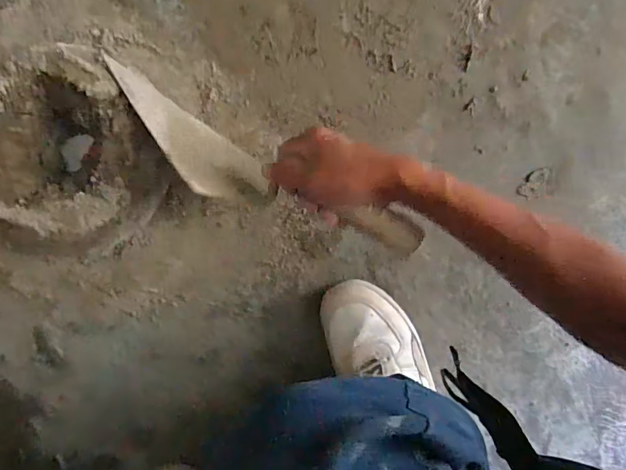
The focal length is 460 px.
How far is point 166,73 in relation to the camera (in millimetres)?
516

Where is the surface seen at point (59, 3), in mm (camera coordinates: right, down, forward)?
(-279, -255, 504)

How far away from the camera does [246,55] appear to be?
0.517 metres

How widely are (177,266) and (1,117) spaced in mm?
233

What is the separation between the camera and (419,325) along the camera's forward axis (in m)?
0.559

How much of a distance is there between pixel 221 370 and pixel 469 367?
30.5cm

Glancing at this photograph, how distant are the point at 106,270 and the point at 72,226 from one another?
87 mm

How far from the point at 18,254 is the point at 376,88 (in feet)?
1.501

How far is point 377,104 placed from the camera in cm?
52.6

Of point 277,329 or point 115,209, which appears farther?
point 277,329

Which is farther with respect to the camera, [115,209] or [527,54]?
[527,54]

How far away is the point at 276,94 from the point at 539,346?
1.440ft

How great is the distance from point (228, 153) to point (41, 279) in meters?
0.273

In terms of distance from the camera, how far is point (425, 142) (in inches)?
20.84

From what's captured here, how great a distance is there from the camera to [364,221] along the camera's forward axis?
1.354 feet

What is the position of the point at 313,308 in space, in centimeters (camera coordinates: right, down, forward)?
(0.1, 8.8, 54.8)

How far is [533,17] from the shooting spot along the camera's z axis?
20.45 inches

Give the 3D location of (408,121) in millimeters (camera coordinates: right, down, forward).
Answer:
(110, -130, 528)

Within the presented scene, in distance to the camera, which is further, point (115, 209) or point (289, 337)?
point (289, 337)

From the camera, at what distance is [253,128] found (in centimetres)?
52.8

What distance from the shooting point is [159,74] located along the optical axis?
1.695 feet
